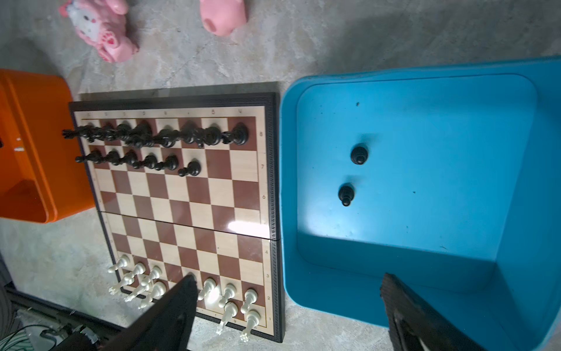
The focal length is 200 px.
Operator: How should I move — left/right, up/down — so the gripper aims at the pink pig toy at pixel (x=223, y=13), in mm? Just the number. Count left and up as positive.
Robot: [54, 125]
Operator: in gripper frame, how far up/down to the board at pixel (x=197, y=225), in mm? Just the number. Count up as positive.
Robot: -79
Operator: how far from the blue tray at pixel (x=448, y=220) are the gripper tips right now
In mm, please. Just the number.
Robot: 170
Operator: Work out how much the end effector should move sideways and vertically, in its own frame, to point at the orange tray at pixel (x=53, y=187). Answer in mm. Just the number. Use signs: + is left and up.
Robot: [305, -44]
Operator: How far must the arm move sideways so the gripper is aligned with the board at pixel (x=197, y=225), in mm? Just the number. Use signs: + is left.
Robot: 111
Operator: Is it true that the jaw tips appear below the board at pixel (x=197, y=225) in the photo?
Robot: yes
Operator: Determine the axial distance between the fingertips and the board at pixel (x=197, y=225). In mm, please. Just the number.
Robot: 132
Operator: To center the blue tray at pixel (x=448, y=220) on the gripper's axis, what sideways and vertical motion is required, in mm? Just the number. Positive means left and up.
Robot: [-147, -29]
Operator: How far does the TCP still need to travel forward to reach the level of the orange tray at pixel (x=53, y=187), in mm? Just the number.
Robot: 165
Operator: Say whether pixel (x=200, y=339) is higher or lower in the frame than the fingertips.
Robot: lower
